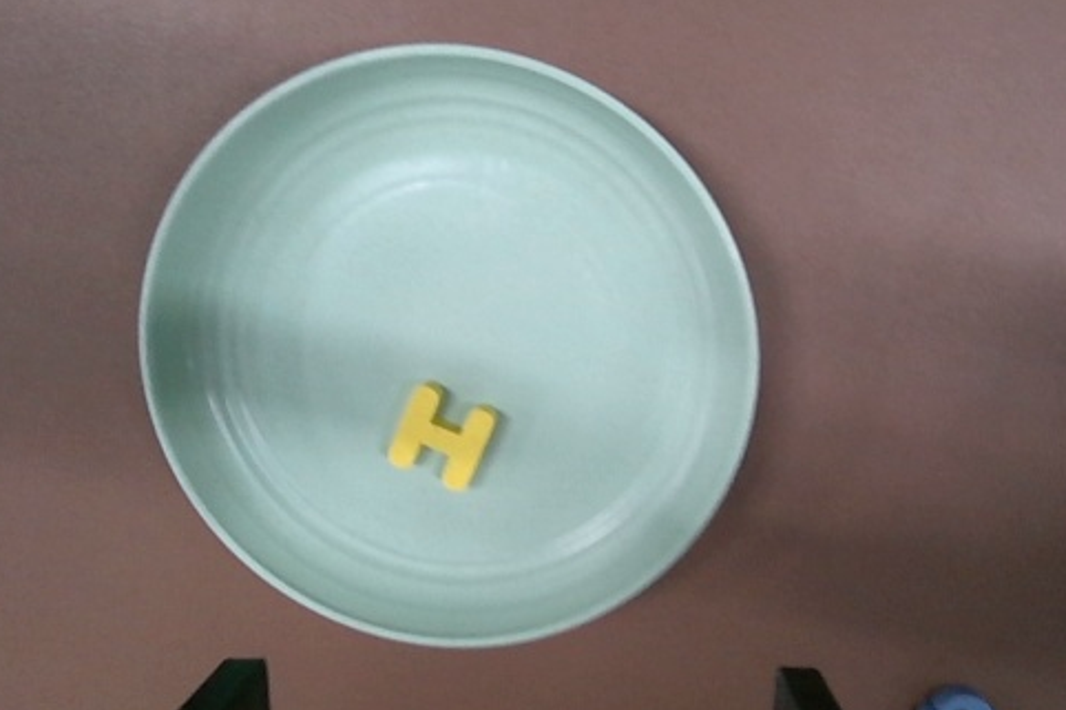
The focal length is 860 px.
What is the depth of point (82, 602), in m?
0.33
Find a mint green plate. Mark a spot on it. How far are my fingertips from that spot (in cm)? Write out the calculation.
Where the fingertips would meet: at (523, 709), depth ≈ 16.4 cm
Mint green plate: at (450, 215), depth ≈ 28.6 cm
Forward = object depth - fingertip depth = 28.6 - 16.4 = 12.2 cm
Right of the fingertips ≈ -3.2 cm
Down from the fingertips ≈ -11.9 cm
Distance = √(forward² + right² + down²) = √(12.2² + (-3.2)² + (-11.9)²) = 17.3 cm
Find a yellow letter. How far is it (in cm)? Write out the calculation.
Pixel: (421, 430)
Opposite edges: (401, 418), (482, 453)
Span in pixels = √((482 - 401)² + (453 - 418)²) = 88 px
Physical span ≈ 3.0 cm
Depth = focal length · physical span / span in pixels = 860 · 3.0 / 88 = 29.3 cm
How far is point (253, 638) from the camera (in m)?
0.33
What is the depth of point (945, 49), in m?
0.27
